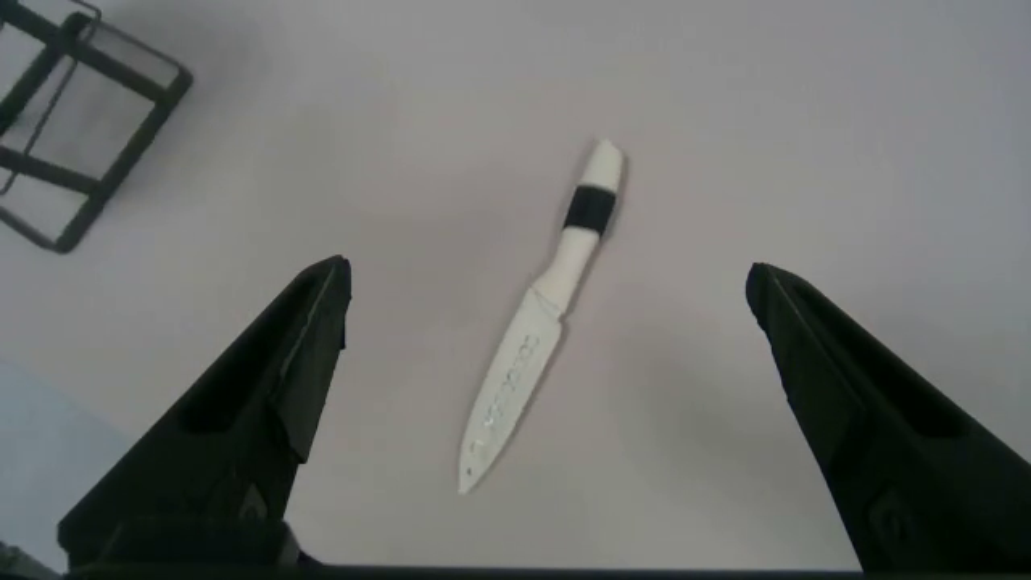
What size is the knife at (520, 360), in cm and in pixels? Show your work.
True size ≈ 22.3 cm
Edge pixels: (458, 490), (621, 152)
Apparent size = √((621 − 458)² + (490 − 152)²) = 375 px
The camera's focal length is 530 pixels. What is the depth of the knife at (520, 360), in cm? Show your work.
Depth = focal length × true size ÷ apparent size = 530 × 22.3 ÷ 375 = 31.5 cm
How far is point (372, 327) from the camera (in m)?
0.333
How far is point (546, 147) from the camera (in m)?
0.342
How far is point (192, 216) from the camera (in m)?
0.369
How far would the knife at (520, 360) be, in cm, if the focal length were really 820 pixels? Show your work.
Depth = focal length × true size ÷ apparent size = 820 × 22.3 ÷ 375 = 48.8 cm
